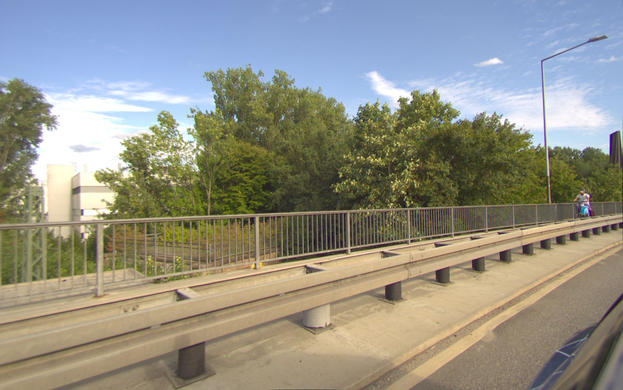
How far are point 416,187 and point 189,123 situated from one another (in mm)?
25169

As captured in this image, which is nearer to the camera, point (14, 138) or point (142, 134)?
point (142, 134)

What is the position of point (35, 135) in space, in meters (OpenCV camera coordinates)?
(-59.12, -11.73, 70.05)

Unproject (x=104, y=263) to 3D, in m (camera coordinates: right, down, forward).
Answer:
(-14.62, 4.96, 23.17)

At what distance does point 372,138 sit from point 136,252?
17.8 m

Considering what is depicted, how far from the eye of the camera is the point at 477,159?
872 inches

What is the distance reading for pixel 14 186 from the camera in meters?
68.3

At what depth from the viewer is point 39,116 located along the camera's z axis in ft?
240

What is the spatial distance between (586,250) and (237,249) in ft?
57.5

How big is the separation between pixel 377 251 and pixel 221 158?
23.3 m

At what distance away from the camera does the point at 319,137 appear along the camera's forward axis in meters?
34.3

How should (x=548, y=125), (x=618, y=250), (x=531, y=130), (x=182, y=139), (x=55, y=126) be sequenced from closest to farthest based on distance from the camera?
(x=618, y=250) → (x=548, y=125) → (x=531, y=130) → (x=182, y=139) → (x=55, y=126)

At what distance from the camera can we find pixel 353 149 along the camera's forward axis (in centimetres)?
2377

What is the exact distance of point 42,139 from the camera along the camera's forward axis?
247 feet

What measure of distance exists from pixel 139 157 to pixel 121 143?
2269mm

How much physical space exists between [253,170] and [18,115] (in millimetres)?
65302

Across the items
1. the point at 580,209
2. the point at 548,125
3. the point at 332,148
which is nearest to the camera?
the point at 580,209

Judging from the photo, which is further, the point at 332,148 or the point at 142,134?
the point at 332,148

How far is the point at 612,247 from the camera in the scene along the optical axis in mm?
8894

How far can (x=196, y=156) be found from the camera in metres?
32.9

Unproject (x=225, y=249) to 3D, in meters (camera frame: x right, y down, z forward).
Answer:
(-5.07, 3.50, 20.03)

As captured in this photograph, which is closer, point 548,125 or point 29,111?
point 548,125

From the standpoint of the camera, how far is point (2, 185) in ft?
238
